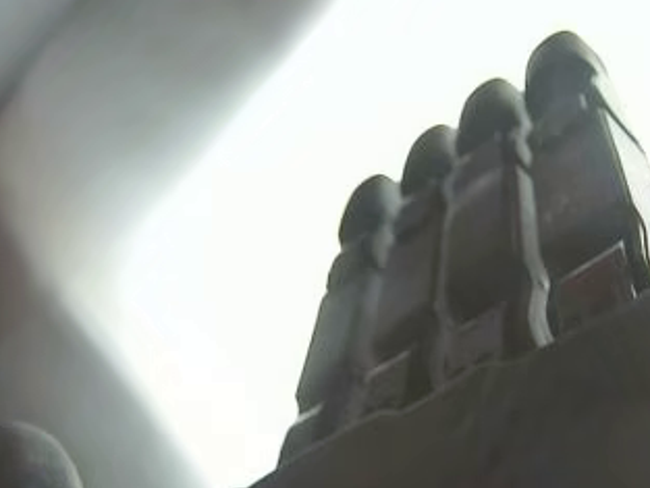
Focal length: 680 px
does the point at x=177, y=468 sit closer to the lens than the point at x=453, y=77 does no
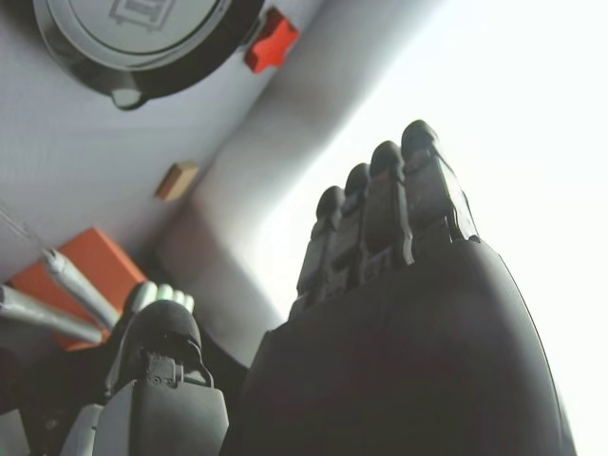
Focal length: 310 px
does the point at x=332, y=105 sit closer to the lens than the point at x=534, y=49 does no
